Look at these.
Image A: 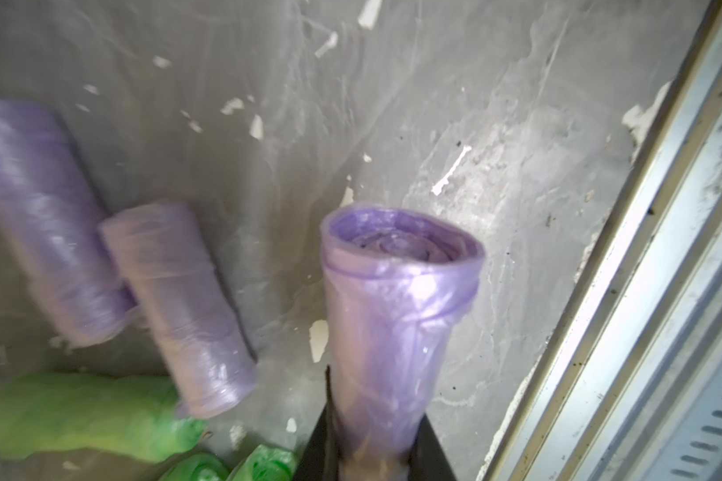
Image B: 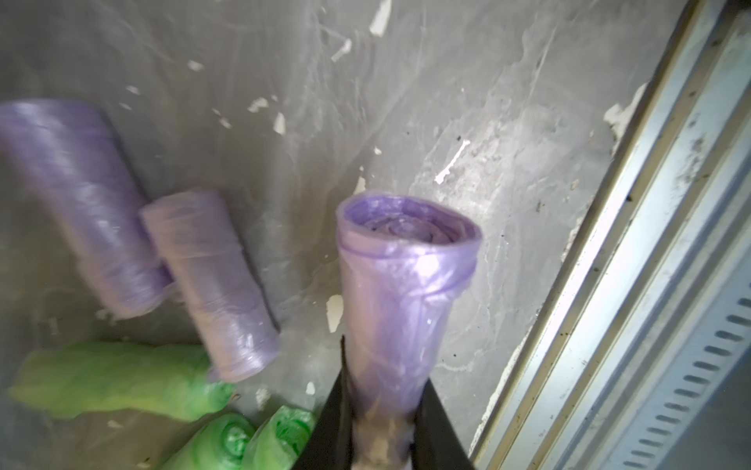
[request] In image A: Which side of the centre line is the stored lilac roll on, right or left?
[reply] left
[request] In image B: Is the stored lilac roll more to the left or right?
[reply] left
